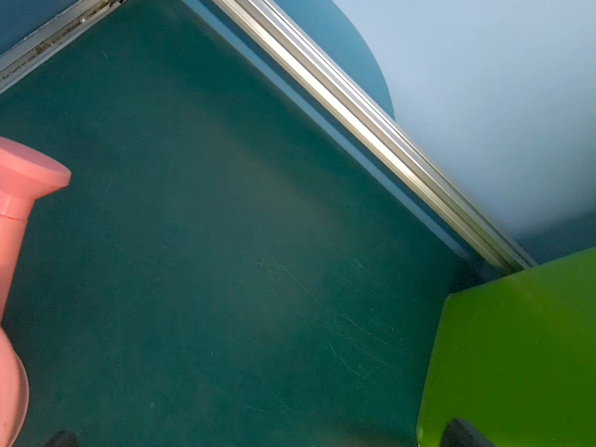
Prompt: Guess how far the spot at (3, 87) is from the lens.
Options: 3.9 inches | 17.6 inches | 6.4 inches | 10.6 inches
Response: 10.6 inches

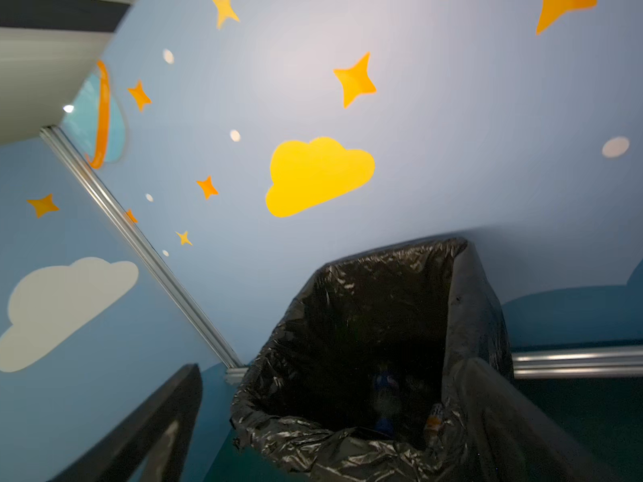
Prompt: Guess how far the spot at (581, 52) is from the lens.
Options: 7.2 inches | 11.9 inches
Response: 11.9 inches

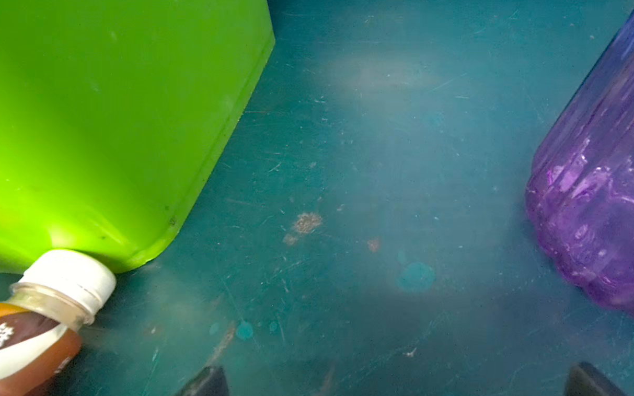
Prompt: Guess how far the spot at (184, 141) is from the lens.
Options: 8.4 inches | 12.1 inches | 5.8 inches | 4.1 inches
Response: 8.4 inches

